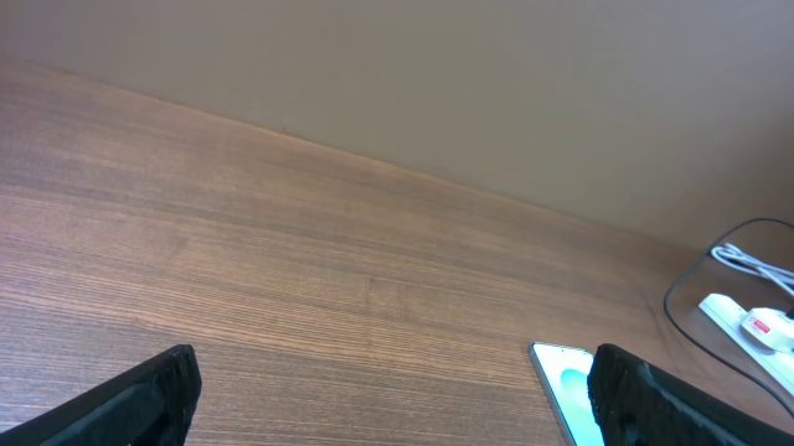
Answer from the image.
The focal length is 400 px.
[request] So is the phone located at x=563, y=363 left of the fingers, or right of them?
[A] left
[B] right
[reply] B
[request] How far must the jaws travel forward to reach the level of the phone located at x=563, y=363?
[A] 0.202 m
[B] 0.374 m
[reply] A
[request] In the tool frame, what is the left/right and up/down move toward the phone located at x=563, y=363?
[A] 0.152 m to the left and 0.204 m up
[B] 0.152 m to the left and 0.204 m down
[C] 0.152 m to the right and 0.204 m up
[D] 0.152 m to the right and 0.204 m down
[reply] D
